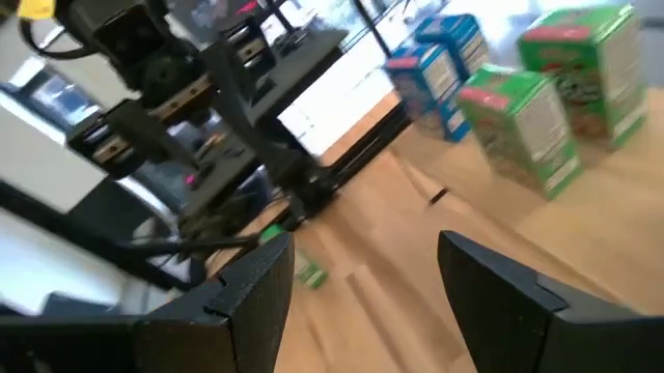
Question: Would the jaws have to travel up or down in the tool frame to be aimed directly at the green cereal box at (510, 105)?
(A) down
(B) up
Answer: (B)

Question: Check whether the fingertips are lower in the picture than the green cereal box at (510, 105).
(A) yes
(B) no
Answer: (A)

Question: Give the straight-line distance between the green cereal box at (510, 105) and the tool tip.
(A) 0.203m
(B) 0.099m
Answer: (A)

